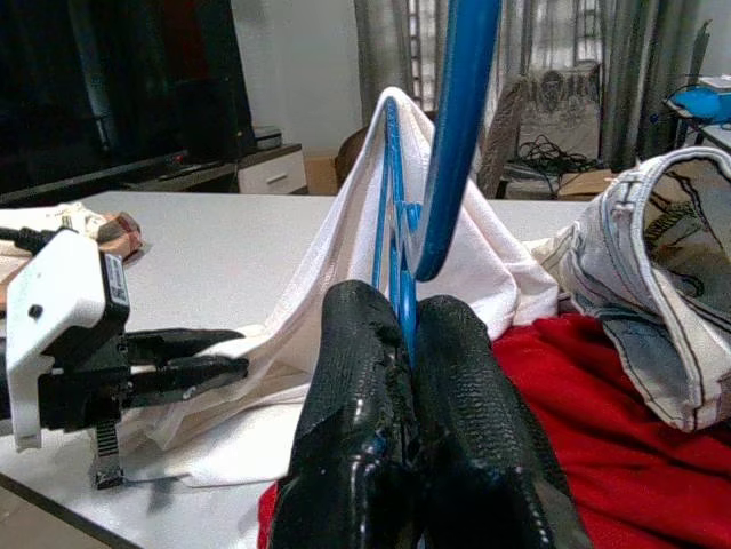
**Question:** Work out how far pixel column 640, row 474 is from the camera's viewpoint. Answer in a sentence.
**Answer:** From the lens, pixel column 640, row 474 is about 18.5 cm away.

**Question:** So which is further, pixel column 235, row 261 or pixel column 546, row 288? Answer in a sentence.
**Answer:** Of pixel column 235, row 261 and pixel column 546, row 288, the camera is farther from pixel column 235, row 261.

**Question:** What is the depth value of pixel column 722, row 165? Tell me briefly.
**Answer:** Pixel column 722, row 165 sits 16.2 cm from the camera.

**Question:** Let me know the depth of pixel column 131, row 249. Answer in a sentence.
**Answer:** The distance from the camera to pixel column 131, row 249 is 67.6 cm.

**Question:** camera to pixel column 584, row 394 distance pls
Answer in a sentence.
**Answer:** From where the picture was taken, pixel column 584, row 394 is about 20.9 cm away.

